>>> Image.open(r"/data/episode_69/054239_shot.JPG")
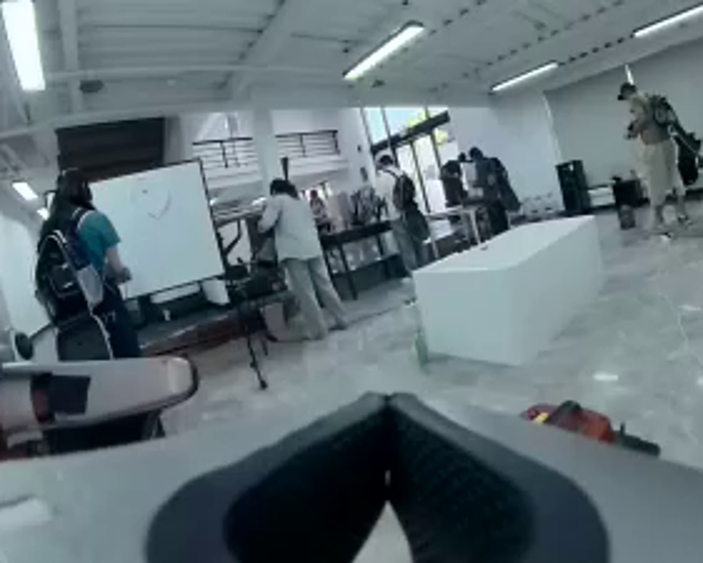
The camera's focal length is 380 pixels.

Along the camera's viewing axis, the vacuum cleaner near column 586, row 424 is 0.77 m out.
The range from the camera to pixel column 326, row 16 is 2.94 m.
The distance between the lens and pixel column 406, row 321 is 3.35 m.
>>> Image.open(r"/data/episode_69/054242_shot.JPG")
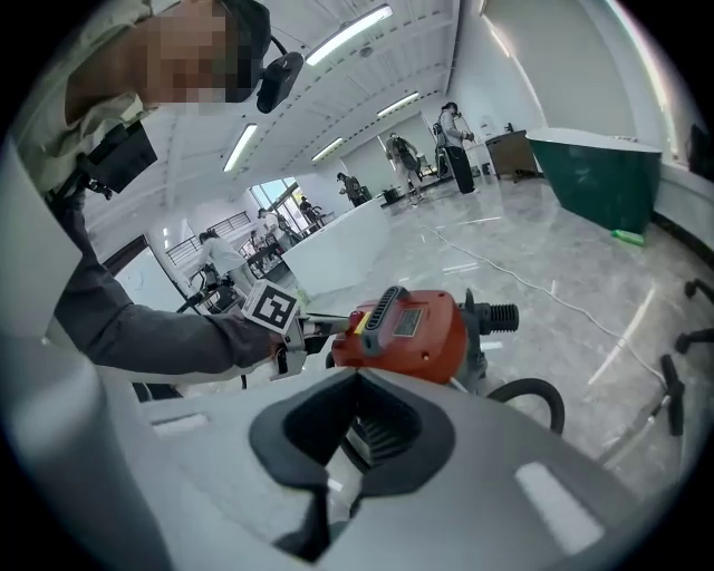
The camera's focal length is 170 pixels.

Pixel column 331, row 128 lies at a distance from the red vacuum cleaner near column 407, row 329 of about 5.62 m.
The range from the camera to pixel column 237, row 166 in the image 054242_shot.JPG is 2.90 m.
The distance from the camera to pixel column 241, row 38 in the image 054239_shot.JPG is 3.00 m.
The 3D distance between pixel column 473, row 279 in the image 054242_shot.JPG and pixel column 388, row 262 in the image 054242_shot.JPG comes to 0.86 m.
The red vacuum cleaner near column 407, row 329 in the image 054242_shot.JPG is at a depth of 0.26 m.
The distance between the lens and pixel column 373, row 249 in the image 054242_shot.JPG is 1.87 m.
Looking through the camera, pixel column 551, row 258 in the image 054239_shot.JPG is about 2.14 m away.
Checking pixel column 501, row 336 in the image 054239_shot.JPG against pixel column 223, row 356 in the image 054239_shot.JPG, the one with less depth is pixel column 501, row 336 in the image 054239_shot.JPG.
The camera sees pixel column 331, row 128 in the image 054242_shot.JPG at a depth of 3.68 m.
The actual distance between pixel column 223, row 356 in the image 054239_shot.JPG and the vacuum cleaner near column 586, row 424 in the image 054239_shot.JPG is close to 3.42 m.
